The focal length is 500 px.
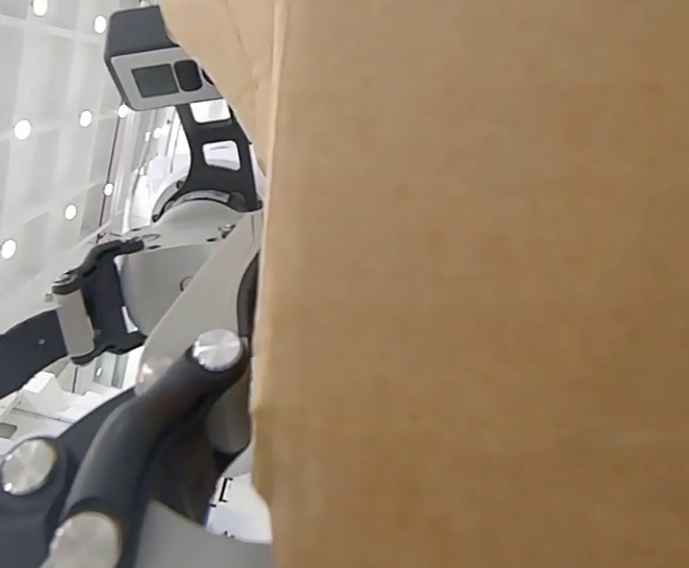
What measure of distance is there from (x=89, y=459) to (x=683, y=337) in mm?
75

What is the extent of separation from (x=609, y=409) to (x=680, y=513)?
0.01m

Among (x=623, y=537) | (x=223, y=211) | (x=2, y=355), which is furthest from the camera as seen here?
(x=223, y=211)

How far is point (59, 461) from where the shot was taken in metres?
0.07

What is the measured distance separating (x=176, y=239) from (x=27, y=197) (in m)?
6.58

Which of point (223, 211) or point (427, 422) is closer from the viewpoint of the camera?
point (427, 422)

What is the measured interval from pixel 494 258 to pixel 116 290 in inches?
6.95

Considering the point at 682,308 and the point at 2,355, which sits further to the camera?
the point at 2,355

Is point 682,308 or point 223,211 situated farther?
point 223,211

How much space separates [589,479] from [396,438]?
0.84 inches

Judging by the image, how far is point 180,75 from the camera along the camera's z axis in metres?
0.19

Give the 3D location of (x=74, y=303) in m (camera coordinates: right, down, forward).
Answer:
(-0.103, 0.008, 0.180)

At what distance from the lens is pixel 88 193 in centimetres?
671.3

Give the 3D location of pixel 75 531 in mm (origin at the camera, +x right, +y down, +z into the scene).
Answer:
(-31, 29, 57)

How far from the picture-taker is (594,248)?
0.06 m

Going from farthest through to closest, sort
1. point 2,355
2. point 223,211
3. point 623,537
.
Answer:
1. point 223,211
2. point 2,355
3. point 623,537

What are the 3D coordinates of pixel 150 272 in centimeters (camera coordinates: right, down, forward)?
(-8.2, -0.5, 20.2)

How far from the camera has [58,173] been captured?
589.6 centimetres

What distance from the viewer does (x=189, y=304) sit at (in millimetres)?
96

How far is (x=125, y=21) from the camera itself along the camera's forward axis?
0.18 metres

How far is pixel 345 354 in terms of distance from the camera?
62 millimetres

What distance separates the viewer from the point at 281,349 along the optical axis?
0.06 meters
